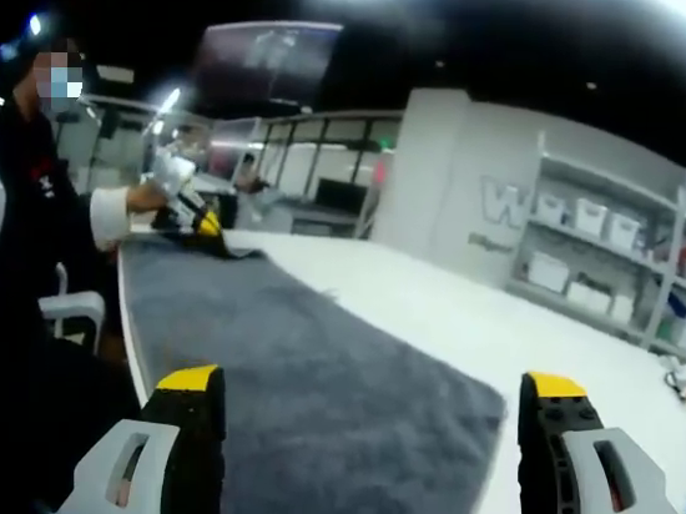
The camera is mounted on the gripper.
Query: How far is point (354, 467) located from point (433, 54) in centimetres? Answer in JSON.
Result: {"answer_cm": 343.4}
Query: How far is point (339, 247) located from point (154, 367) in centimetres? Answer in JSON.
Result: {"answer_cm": 85.6}
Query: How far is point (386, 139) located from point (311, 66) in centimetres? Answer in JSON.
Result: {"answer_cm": 351.8}
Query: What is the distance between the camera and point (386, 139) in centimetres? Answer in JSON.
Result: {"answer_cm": 388.2}
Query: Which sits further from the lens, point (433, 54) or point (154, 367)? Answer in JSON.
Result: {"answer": "point (433, 54)"}
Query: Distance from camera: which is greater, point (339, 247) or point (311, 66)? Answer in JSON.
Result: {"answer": "point (339, 247)"}
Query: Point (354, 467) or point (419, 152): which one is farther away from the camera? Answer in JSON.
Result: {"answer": "point (419, 152)"}
